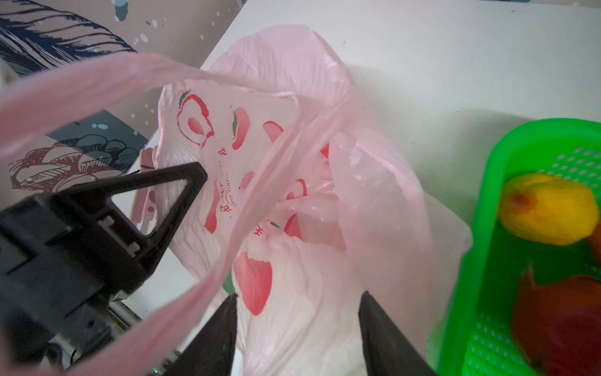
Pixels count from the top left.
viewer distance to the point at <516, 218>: 21.8 cm
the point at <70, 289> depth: 9.5 cm
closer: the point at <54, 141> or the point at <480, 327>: the point at <480, 327>
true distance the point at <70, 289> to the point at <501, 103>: 49.3 cm
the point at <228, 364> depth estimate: 8.2 cm
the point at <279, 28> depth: 18.2 cm
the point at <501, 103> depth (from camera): 31.8 cm
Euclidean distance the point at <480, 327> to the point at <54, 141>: 66.8 cm
